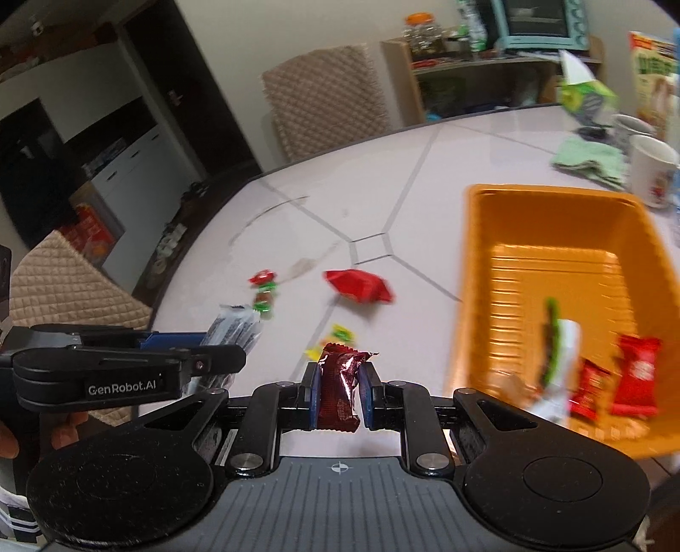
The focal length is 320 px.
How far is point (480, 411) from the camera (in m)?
0.08
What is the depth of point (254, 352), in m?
0.35
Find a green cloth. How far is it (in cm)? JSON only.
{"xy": [591, 159], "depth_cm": 33.2}
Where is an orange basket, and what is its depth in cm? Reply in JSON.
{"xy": [480, 255], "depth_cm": 26.4}
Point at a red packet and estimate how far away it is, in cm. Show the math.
Location: (357, 287)
Opposite edges: (322, 274), (394, 297)
Size in the image = √((394 - 322)² + (297 - 274)²) = 76 px
Real size ≈ 8.0 cm
Distance = focal length × real size / size in the image = 320 × 8.0 / 76 = 33.7 cm
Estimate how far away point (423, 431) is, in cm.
6.9
